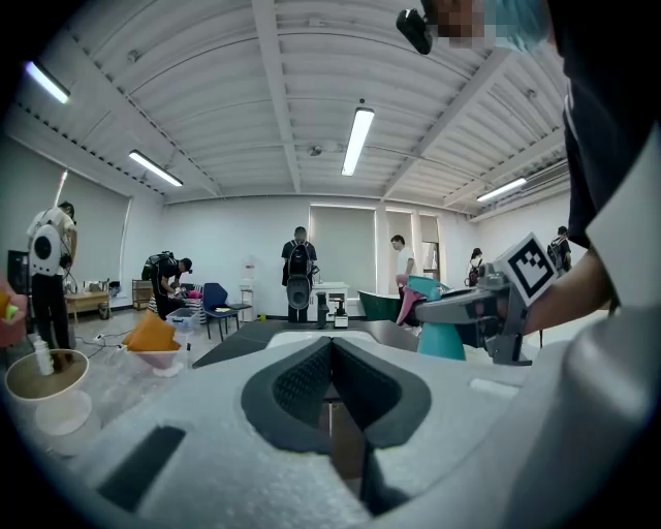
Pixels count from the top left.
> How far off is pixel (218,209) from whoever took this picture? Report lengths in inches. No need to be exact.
125 in
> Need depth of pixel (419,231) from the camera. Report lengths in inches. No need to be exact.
140 in
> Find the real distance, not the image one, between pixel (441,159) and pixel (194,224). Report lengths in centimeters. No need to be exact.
541 cm
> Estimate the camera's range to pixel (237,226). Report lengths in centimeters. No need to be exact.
321 cm
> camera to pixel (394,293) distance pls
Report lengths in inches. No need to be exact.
135 in
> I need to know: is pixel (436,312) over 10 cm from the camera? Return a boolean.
true
